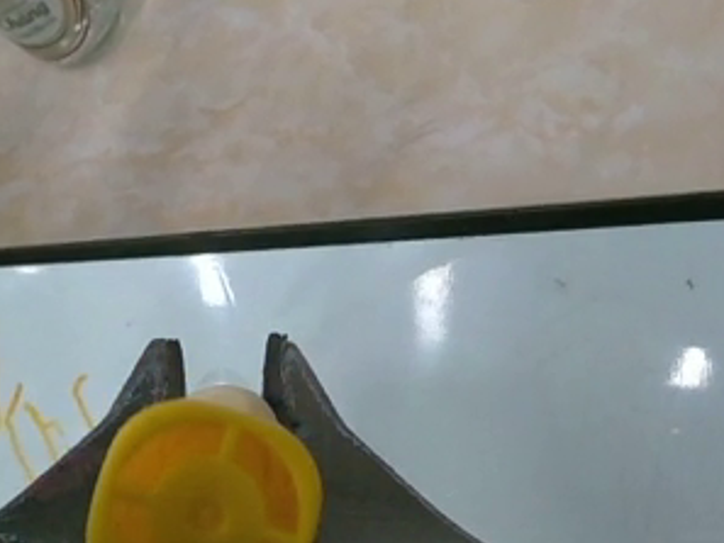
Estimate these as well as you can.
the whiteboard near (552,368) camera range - 22 cm.
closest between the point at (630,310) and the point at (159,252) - The point at (630,310).
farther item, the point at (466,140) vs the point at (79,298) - The point at (466,140).
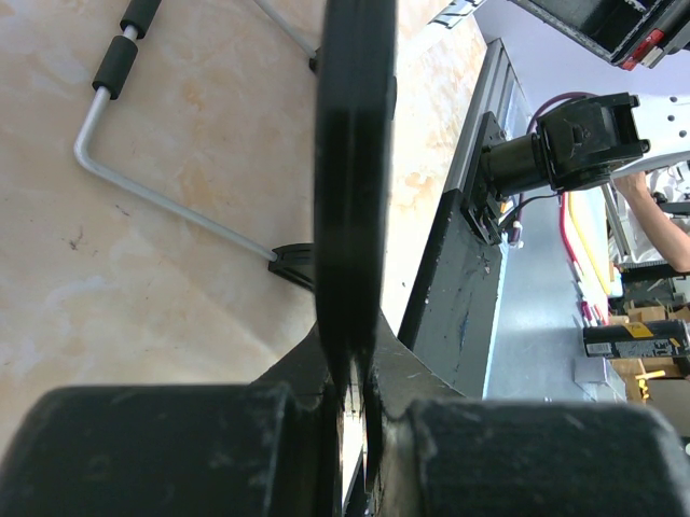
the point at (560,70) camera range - 70 cm.
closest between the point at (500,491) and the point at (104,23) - The point at (500,491).
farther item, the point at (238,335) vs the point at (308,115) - The point at (308,115).
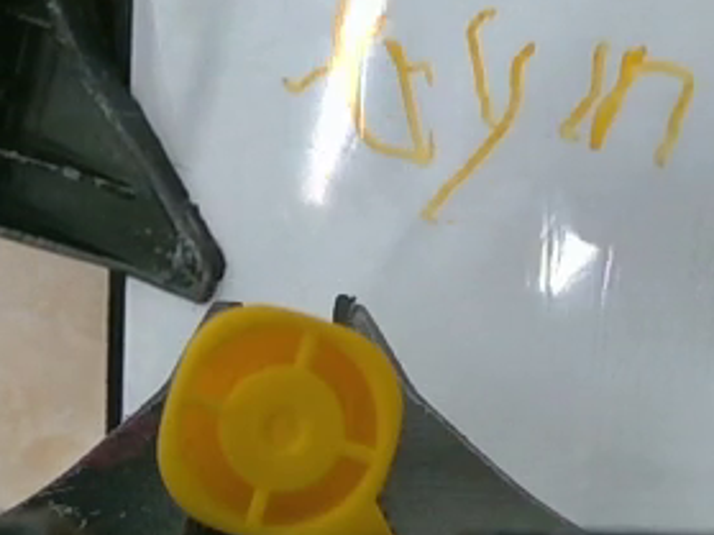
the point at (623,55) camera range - 22 cm.
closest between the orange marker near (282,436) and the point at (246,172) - The orange marker near (282,436).
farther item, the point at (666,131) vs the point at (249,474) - The point at (666,131).
